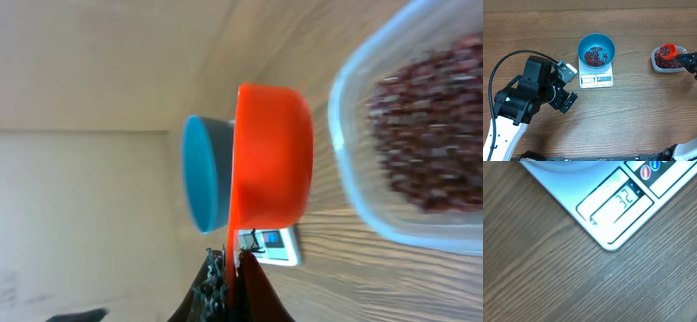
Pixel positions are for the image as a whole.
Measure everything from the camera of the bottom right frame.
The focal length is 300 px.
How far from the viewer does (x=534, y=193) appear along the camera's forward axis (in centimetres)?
36.8

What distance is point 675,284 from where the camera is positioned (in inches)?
12.71

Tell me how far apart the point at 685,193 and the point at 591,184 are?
0.106m

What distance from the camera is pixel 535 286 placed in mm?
345

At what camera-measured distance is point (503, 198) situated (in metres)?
0.373

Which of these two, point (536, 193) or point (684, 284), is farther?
point (536, 193)

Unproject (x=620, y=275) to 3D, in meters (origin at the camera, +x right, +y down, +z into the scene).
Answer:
(0.035, 0.038, 0.333)

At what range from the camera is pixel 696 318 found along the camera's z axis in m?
0.312

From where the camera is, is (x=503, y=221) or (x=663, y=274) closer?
(x=663, y=274)

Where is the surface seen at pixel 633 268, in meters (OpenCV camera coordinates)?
(0.048, 0.030, 0.333)

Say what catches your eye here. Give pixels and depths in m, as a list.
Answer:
- scale (638,186): 0.334 m

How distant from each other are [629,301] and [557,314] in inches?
3.16

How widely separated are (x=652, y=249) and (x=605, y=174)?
9.6 cm

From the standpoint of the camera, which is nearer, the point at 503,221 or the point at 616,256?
the point at 616,256

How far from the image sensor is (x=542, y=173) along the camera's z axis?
347 mm

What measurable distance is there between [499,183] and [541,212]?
0.205ft

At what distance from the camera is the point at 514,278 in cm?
35.0

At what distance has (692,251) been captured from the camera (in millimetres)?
328
